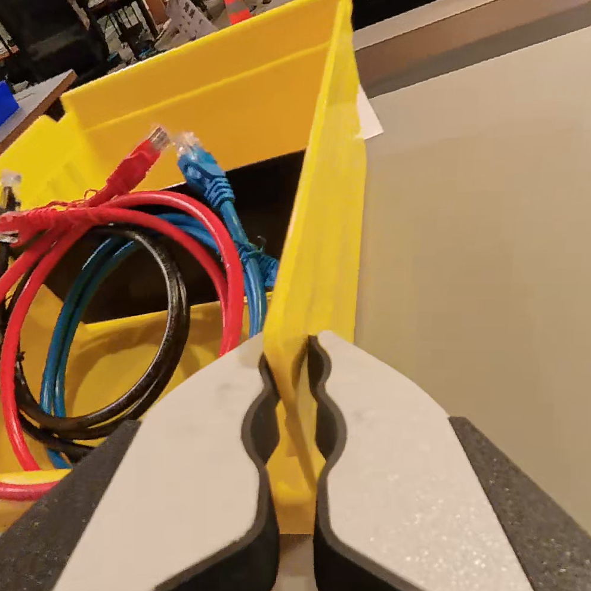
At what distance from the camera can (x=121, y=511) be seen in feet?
0.230

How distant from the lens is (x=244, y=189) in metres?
0.252

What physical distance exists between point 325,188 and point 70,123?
245mm

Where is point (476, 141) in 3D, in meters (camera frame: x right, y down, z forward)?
(0.118, -0.095, 0.339)

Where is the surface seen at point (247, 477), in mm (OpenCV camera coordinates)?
(-8, 31, 77)

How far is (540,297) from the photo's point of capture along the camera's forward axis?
0.726 feet

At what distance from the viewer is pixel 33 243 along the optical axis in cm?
24.1

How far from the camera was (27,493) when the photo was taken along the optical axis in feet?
0.487

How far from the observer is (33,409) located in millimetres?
199

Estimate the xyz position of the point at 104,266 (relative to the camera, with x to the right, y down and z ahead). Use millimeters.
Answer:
(-97, -11, 248)

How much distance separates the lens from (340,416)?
0.093 metres

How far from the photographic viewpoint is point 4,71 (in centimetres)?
406.4

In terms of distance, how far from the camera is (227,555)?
2.47 inches
